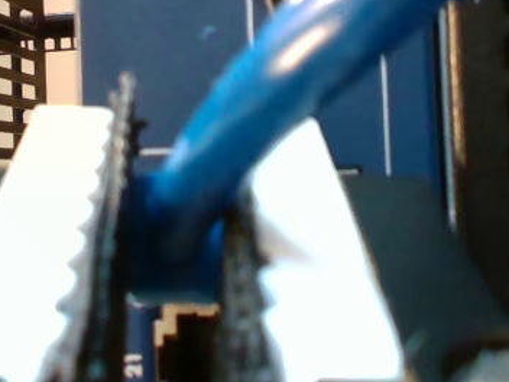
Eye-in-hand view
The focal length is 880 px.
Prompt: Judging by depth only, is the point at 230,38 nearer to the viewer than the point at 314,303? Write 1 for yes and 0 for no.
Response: 0

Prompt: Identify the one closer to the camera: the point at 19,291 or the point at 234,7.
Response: the point at 19,291

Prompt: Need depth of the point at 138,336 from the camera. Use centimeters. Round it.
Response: 13 centimetres

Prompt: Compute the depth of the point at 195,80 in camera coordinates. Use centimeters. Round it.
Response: 12 centimetres

